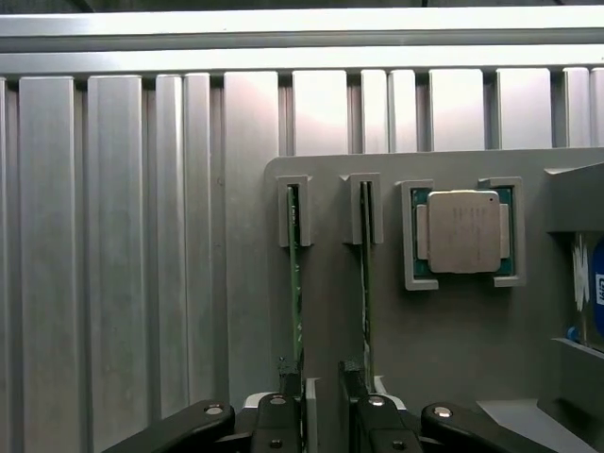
Prompt: Ranking pixel (396, 418) and the grey parts fixture at (444, 349) by distance from the camera, which comes out farther?
a. pixel (396, 418)
b. the grey parts fixture at (444, 349)
Response: b. the grey parts fixture at (444, 349)

Prompt: Estimate the distance from the camera to the processor chip at (461, 231).
a. 9.4 cm
b. 19.3 cm
Response: b. 19.3 cm

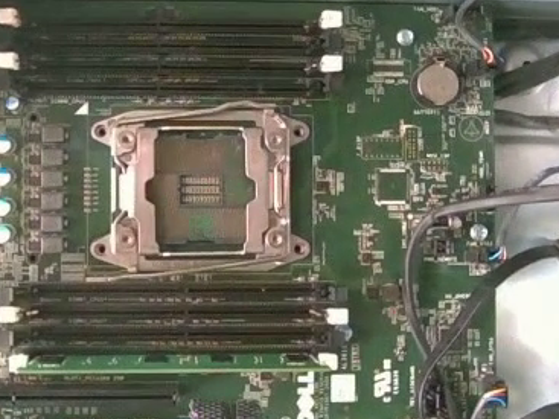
Prompt: Estimate the distance from the camera to the processor socket at (198, 192).
a. 28.1 cm
b. 59.7 cm
Response: a. 28.1 cm

